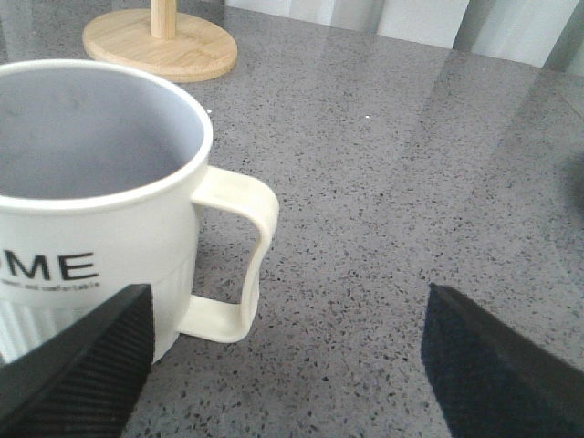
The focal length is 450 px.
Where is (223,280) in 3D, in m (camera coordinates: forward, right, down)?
(0.225, -0.033, 0.036)

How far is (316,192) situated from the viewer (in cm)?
29.2

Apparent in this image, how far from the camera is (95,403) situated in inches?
3.32

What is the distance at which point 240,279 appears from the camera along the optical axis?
22.7 centimetres

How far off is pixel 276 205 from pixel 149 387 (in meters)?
0.091

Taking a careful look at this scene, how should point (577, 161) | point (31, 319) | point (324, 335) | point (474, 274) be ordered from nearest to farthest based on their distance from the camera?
point (31, 319) < point (324, 335) < point (474, 274) < point (577, 161)

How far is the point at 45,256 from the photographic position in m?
0.119

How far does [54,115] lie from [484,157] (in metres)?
0.317

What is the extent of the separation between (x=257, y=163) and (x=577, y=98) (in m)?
0.413

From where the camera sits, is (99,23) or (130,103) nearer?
(130,103)

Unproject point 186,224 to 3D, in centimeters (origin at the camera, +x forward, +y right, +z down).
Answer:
(14.4, -3.3, 0.5)

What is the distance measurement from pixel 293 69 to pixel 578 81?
37.2 cm

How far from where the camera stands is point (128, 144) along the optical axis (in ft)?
0.600

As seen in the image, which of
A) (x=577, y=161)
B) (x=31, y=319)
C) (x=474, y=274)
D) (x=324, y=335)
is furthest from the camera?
(x=577, y=161)

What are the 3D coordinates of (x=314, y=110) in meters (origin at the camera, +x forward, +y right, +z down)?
(0.376, 0.021, -0.081)

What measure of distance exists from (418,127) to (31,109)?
11.97 inches

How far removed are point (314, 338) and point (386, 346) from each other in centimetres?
3.5

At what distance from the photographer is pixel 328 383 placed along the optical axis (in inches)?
7.60

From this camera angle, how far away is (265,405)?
0.595 feet

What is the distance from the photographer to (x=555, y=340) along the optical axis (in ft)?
0.769

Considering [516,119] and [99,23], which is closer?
[99,23]

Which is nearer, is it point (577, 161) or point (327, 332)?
point (327, 332)

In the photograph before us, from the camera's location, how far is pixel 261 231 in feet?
0.472
